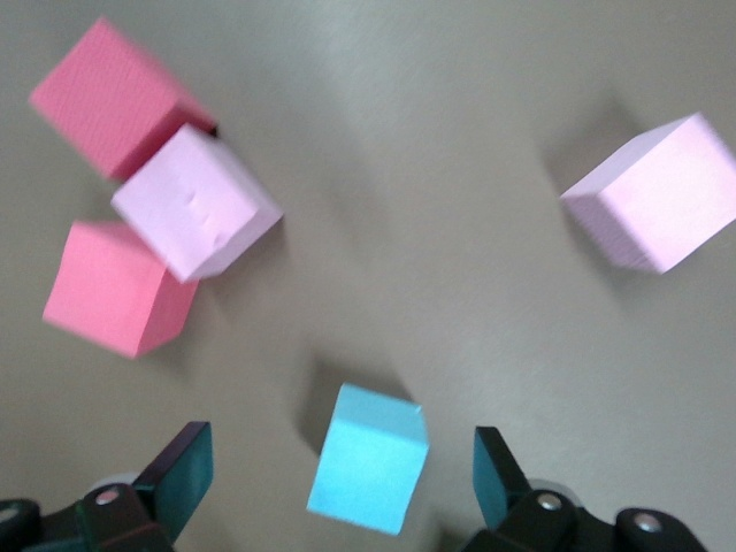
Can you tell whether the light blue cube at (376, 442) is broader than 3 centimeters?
yes
